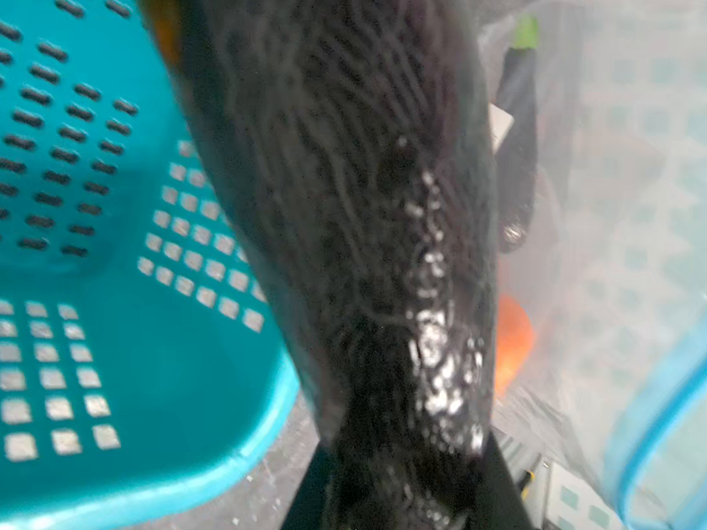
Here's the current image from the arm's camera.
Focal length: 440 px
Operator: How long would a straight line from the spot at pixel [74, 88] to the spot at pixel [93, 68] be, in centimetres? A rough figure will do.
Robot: 1 cm.
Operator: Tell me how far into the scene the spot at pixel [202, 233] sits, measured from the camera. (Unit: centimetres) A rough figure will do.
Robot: 20 cm.
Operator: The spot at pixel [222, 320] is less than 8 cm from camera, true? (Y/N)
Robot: N.
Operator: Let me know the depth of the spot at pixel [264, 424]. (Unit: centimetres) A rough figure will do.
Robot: 17 cm.
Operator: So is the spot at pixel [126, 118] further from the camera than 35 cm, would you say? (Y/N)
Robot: N.
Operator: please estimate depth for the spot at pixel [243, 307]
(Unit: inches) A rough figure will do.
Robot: 7 in.
